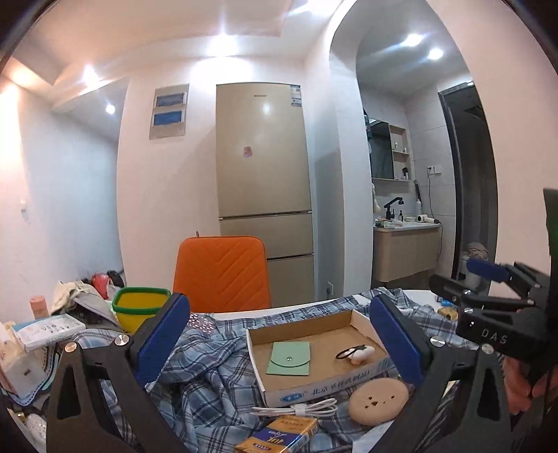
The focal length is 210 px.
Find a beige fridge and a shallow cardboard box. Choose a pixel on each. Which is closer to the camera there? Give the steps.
Beige fridge: pixel (262, 156), depth ≈ 112.8 cm
Shallow cardboard box: pixel (332, 334), depth ≈ 41.1 cm
Depths: 41.1 < 112.8
Closer to the camera: shallow cardboard box
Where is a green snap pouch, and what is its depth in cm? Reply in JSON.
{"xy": [289, 359], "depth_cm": 33.0}
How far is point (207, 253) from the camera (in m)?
0.745
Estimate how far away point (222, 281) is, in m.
0.727
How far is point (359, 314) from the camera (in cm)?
41.5
